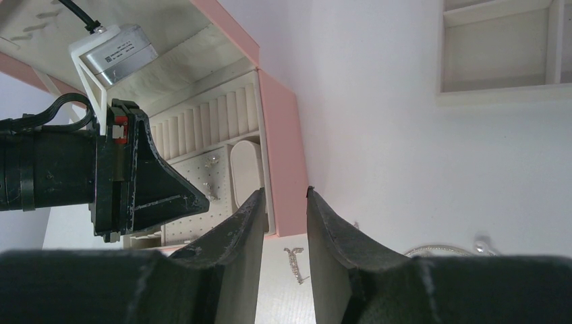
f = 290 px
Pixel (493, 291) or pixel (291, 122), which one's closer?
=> Pixel (493, 291)
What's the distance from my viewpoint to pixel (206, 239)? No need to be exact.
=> 8 cm
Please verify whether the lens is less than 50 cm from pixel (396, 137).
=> Yep
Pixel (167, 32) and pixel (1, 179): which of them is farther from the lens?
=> Pixel (167, 32)
